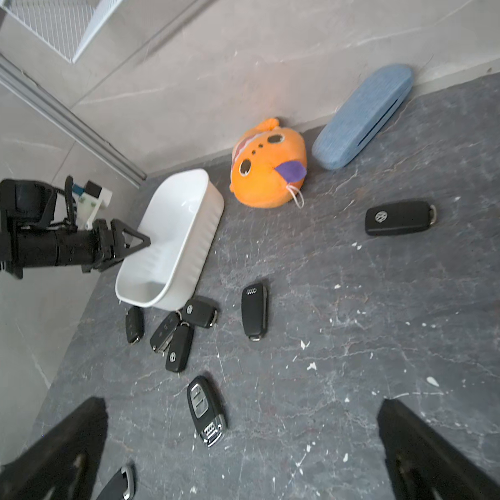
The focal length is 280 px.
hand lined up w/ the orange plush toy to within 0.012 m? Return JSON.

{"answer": false}

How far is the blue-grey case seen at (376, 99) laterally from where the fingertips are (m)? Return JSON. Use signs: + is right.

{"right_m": 0.169}

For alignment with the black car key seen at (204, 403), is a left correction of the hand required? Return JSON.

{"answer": true}

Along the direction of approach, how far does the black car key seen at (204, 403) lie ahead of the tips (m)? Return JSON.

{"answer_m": 0.173}

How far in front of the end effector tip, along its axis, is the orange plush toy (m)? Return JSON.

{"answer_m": 0.307}

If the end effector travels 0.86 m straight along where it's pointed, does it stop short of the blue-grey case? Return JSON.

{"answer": false}

